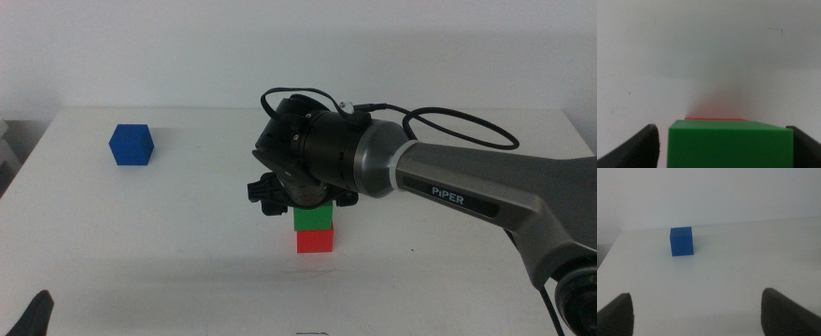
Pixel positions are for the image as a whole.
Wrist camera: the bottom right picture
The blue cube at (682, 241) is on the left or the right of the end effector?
left

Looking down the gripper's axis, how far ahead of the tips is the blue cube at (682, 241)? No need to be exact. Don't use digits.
three hundred forty-nine millimetres

